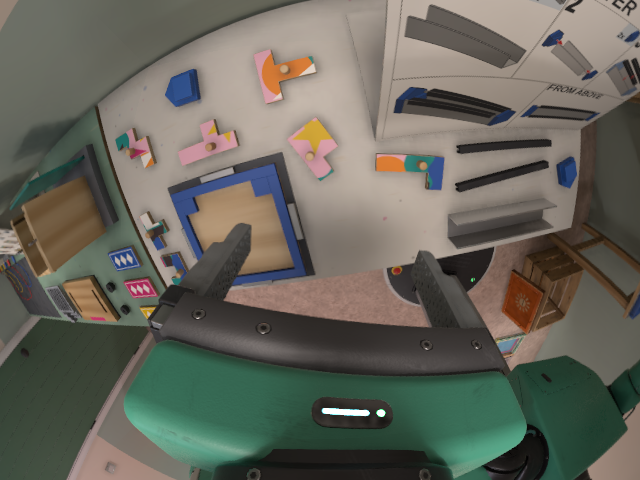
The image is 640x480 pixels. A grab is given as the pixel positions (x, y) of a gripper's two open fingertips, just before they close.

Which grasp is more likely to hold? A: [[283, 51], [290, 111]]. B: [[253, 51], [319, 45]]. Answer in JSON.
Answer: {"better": "A", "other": "slips"}

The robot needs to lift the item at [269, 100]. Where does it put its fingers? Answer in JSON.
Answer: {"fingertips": [[254, 76], [319, 70]]}

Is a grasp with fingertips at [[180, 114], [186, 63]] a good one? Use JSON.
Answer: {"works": true}

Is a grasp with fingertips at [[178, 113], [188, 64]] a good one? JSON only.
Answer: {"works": true}

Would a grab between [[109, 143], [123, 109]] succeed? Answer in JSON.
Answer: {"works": false, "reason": "misses"}

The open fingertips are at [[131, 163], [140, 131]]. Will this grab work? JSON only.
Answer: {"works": true}

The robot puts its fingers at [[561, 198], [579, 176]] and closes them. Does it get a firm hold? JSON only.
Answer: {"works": false, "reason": "slips"}

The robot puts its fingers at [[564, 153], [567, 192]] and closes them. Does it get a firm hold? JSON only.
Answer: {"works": true}

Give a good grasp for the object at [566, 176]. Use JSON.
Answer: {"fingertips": [[561, 191], [571, 151]]}

